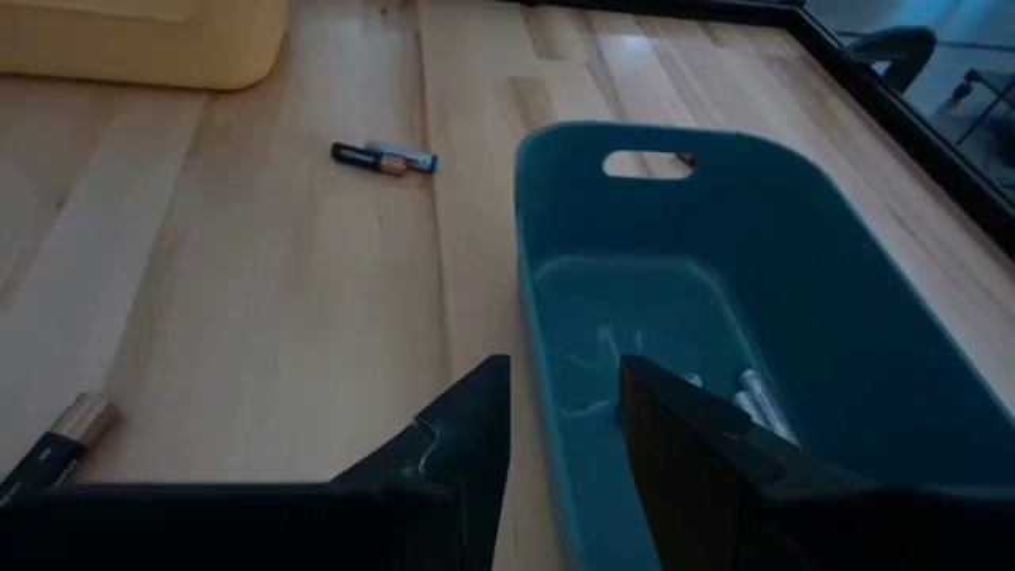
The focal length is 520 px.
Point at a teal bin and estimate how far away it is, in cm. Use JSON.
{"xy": [825, 252], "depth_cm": 22.5}
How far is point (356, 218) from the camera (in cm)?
27.9
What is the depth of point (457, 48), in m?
0.408
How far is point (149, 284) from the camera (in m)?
0.233
